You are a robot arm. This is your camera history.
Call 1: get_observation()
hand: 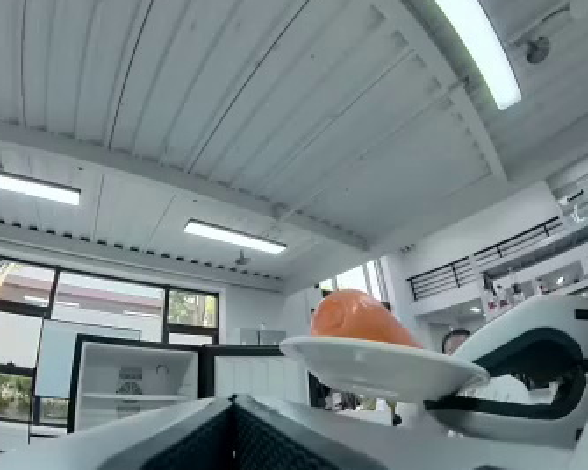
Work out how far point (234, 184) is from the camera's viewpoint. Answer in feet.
The camera sees point (234, 184) at a depth of 8.3 ft.
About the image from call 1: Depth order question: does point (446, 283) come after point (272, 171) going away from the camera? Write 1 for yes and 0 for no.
1
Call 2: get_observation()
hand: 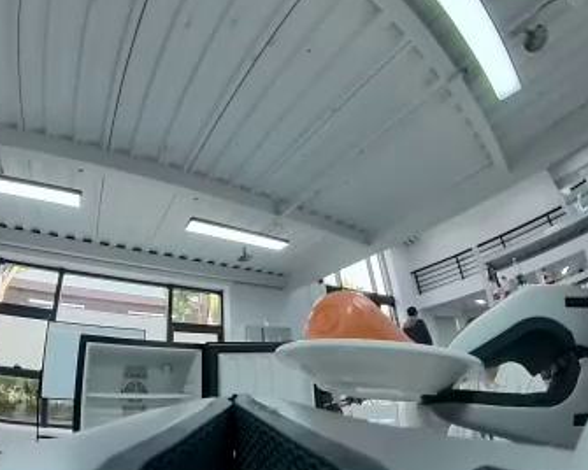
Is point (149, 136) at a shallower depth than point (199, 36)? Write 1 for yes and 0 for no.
0
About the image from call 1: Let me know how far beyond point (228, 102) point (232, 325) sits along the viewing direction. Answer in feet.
From the camera, point (232, 325) is more distant than point (228, 102) by 7.7 ft.
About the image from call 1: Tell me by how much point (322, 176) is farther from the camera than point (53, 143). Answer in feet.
The additional distance from the camera to point (322, 176), beyond point (53, 143), is 3.8 ft.
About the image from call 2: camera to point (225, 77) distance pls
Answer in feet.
Relative to the camera, point (225, 77) sits at a depth of 5.4 ft.
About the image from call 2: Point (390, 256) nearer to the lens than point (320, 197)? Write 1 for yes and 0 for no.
0
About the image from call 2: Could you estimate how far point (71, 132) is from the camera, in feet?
The camera is separated from point (71, 132) by 5.2 ft.
